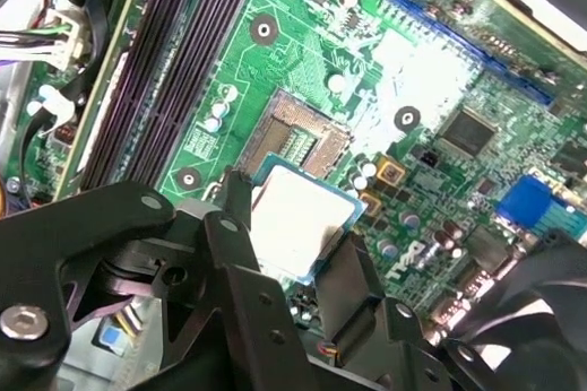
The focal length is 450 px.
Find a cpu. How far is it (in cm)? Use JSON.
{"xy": [299, 218], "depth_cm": 14.9}
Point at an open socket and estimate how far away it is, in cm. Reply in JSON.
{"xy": [299, 135], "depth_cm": 20.5}
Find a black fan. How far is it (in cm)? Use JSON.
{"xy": [564, 327], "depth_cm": 16.0}
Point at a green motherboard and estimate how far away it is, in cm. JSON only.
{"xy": [440, 54], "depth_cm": 18.9}
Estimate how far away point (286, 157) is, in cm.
21.1
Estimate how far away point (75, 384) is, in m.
0.28
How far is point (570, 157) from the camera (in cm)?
20.2
